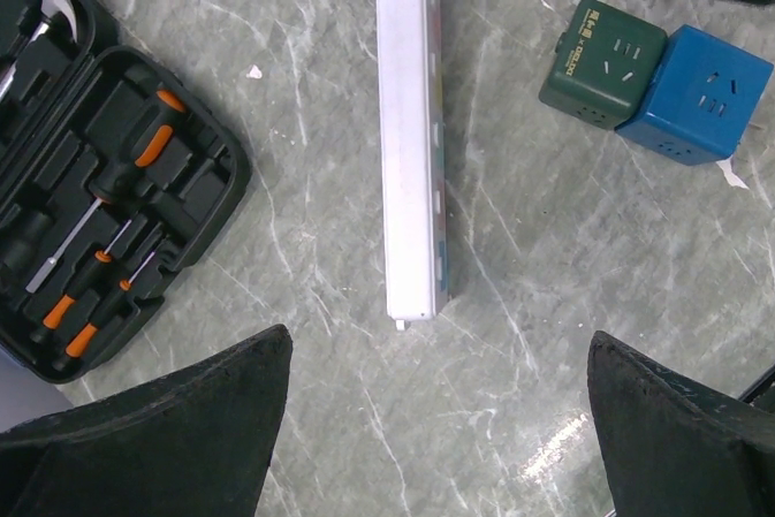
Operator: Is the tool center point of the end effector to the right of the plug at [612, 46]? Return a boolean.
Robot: false
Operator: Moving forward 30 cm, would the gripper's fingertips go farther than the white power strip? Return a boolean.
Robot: true
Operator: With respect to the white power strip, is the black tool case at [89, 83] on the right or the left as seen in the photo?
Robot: left
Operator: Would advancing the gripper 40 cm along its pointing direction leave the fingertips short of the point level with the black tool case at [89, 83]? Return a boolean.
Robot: false
